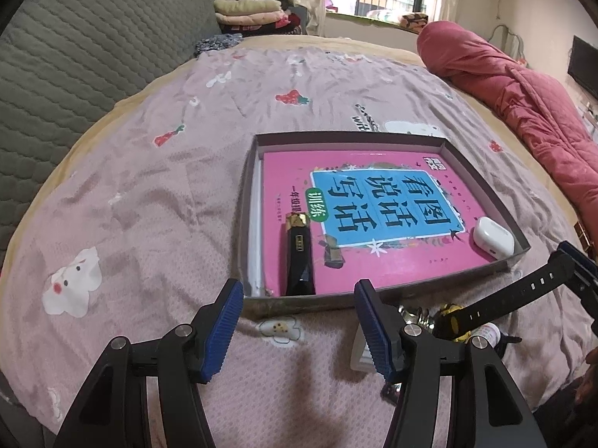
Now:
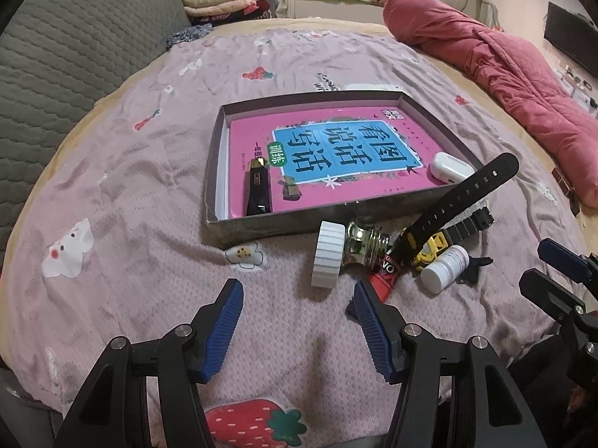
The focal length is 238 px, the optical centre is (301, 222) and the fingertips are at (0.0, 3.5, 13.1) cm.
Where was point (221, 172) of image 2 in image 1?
[253, 221]
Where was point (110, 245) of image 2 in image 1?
[121, 289]
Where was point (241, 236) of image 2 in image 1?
[278, 310]
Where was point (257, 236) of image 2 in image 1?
[295, 311]
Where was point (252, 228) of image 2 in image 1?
[292, 305]
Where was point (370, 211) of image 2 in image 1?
[414, 289]
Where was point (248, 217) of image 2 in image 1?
[291, 297]
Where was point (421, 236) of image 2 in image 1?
[466, 325]
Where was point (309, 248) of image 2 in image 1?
[348, 324]
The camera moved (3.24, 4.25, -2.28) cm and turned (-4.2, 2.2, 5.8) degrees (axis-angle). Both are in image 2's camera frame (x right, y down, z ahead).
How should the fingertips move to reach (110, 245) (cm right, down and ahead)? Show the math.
Match in image 1: (121, 289)
Lens distortion: too large to triangulate
Estimated depth: about 18.7 cm
Right of the camera: about -19.7 cm
Down from the camera: about 2.4 cm
Offset = (right, down, depth) - fingertips = (-19.7, 2.4, 18.7) - (0.0, 3.5, 13.1) = (-19.7, -1.1, 5.6) cm
Would closing now pinch that exact spot? no
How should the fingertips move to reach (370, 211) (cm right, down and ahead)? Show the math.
Match in image 1: (414, 289)
Lens distortion: too large to triangulate
Estimated depth: about 20.1 cm
Right of the camera: about 6.1 cm
Down from the camera: about -0.9 cm
Offset = (right, down, depth) - fingertips = (6.1, -0.9, 20.1) - (0.0, 3.5, 13.1) = (6.1, -4.4, 7.0) cm
Would closing now pinch that exact spot? no
